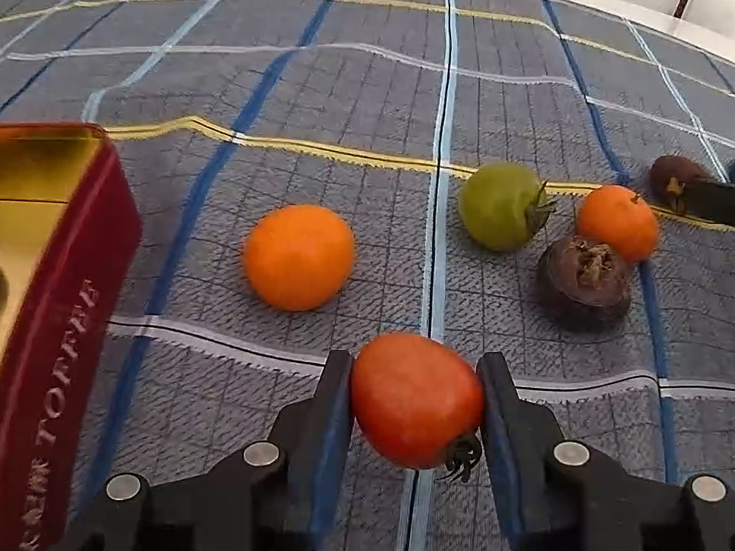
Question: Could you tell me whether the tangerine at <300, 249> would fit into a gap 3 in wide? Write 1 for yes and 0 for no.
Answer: 1

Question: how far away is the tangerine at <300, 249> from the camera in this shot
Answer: Depth: 15.0 cm.

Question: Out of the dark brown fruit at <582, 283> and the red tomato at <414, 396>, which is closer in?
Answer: The red tomato is the nearer one.

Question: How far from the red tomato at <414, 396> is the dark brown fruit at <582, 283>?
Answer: It's about 9.6 cm.

